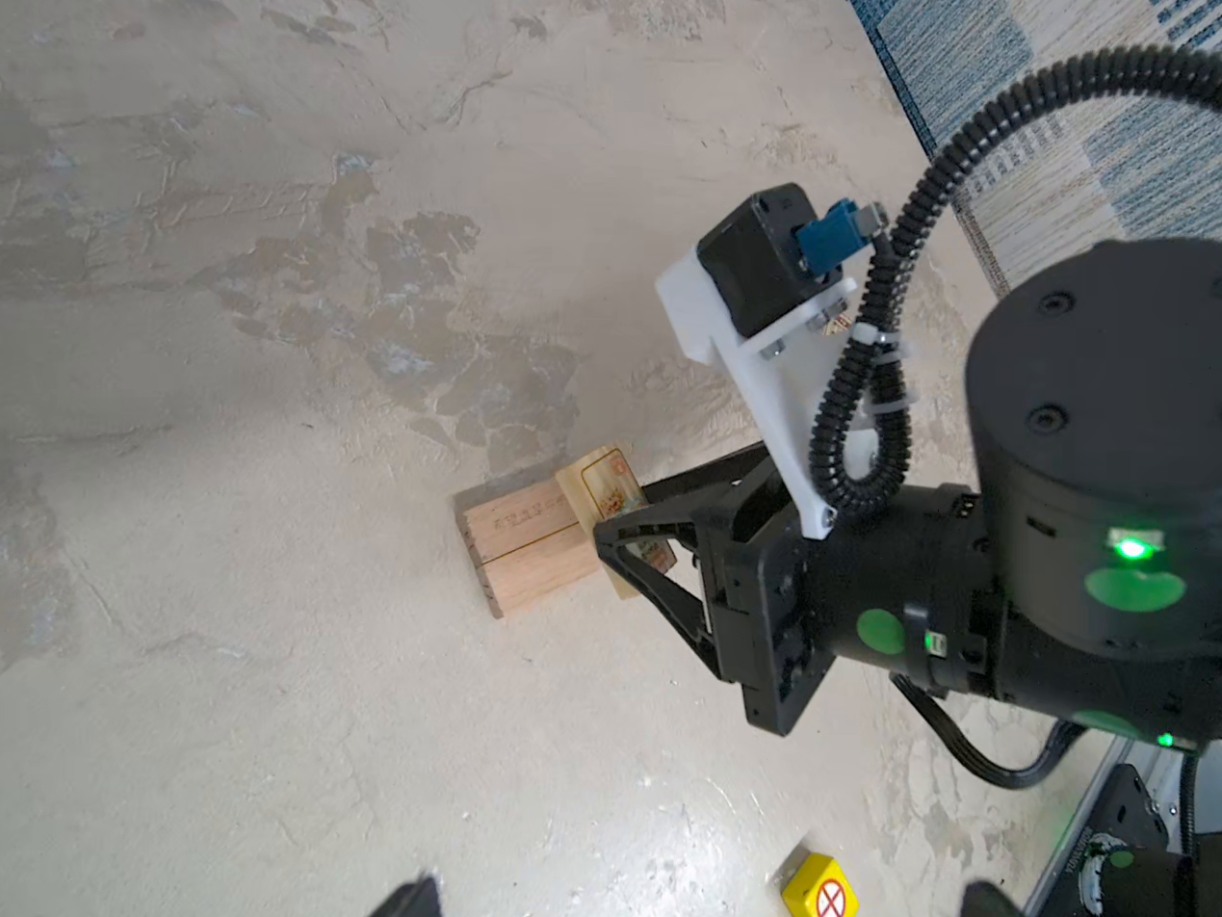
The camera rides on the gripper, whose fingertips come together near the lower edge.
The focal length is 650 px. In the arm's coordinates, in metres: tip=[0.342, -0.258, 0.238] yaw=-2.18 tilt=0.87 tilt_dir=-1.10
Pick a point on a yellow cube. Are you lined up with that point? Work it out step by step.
Yellow cube: at (823, 903)
Where the gripper would land if lowered straight down: (436, 743)
Offset right in the image ~ 0.196 m
Offset up in the image ~ -0.082 m
Image right, in the arm's axes = (cos(yaw), sin(yaw)) = (cos(-2.18), sin(-2.18)) = (-0.572, -0.820)
Image up, in the arm's axes = (-sin(yaw), cos(yaw)) = (0.820, -0.572)
Move = offset right * image right + offset up * image up = 0.196 * (-0.572, -0.820) + (-0.082) * (0.820, -0.572) = (-0.179, -0.114) m
Target = tip + move = (0.342, -0.258) + (-0.179, -0.114) = (0.163, -0.372) m
Length of the move = sqrt((-0.179)**2 + (-0.114)**2) = 0.212 m
Lined up (within 0.02 m)? 0.212 >= 0.02, so no
